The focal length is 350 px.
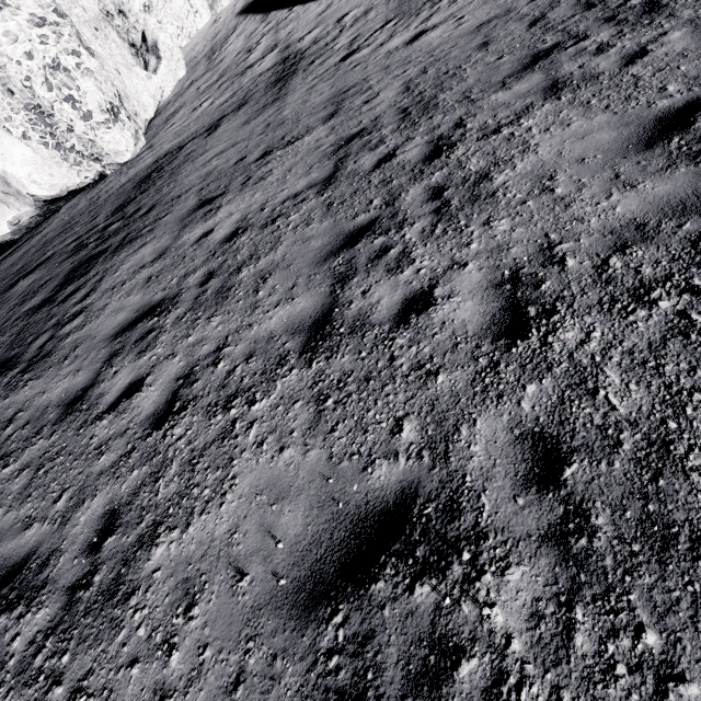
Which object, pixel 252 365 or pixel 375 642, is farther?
pixel 252 365

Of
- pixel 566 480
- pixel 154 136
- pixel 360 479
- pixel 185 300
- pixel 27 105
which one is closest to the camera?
pixel 566 480

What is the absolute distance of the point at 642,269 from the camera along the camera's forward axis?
3088mm

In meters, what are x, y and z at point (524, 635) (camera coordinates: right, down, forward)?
(0.96, 1.58, 1.94)

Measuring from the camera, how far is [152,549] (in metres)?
3.18

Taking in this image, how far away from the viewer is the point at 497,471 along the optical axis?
2.51 meters

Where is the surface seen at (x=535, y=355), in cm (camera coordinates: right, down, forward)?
(156, 4, 296)

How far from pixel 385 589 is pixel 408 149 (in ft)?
22.3

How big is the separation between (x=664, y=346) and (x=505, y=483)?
5.22 ft

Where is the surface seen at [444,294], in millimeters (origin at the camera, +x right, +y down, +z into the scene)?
(1020, -615, 3818)

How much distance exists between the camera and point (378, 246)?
4.86m

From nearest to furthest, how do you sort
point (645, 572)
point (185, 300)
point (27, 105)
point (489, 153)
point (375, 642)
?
point (645, 572), point (375, 642), point (489, 153), point (185, 300), point (27, 105)

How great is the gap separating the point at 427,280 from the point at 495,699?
344 cm

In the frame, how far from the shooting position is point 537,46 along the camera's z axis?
24.0 feet

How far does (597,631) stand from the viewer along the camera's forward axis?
1848 mm

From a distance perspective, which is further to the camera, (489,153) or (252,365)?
(489,153)

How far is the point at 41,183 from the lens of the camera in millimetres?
16984

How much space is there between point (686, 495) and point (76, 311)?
10066 millimetres

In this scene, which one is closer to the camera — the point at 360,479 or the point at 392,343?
the point at 360,479

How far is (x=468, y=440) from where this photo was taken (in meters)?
2.72

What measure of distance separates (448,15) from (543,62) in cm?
742

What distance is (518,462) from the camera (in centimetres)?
249

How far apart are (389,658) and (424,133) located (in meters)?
7.64
